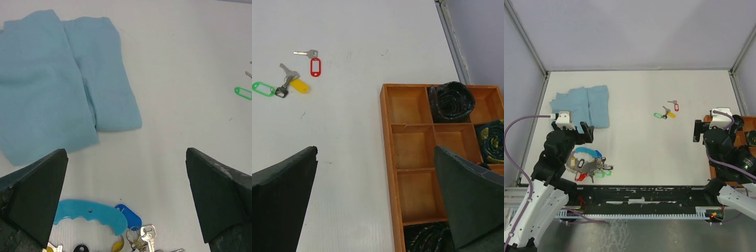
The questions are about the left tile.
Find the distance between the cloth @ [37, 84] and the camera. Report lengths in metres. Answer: Approx. 0.317 m.
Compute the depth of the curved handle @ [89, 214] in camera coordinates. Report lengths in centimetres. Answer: Approx. 30.3 cm.
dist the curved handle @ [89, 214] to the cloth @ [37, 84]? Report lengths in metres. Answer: Approx. 0.212 m.
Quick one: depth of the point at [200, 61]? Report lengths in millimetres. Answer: Approx. 477 mm.
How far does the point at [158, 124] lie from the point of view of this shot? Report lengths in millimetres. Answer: Approx. 389 mm.
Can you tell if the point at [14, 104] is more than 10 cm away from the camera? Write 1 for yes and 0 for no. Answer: 1
